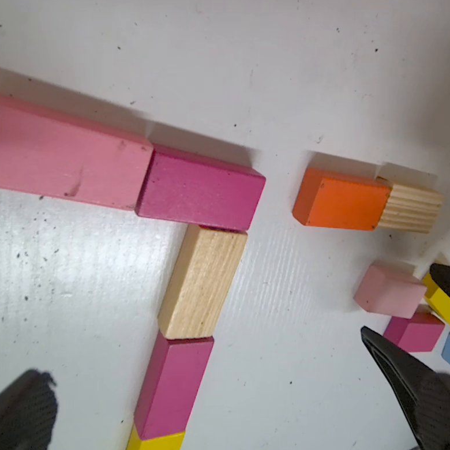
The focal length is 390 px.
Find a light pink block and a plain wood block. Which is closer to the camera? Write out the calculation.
Light pink block: pixel (389, 292), depth ≈ 28.5 cm
Plain wood block: pixel (212, 249), depth ≈ 19.5 cm
Depths: 19.5 < 28.5
Closer: plain wood block
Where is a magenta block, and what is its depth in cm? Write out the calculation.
Pixel: (204, 191)
Endpoints: (194, 224), (209, 157)
Size in the image = sqrt((209 - 194)^2 + (224 - 157)^2) = 69 px
True size ≈ 3.1 cm
Distance from the camera = focal length * true size / size in the image = 390 * 3.1 / 69 = 17.5 cm
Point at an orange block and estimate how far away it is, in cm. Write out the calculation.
Pixel: (339, 201)
Endpoints: (337, 228), (346, 175)
Size in the image = sqrt((346 - 337)^2 + (228 - 175)^2) = 54 px
True size ≈ 3.1 cm
Distance from the camera = focal length * true size / size in the image = 390 * 3.1 / 54 = 22.4 cm
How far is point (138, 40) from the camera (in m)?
0.16
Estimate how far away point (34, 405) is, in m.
0.09
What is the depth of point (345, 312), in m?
0.29
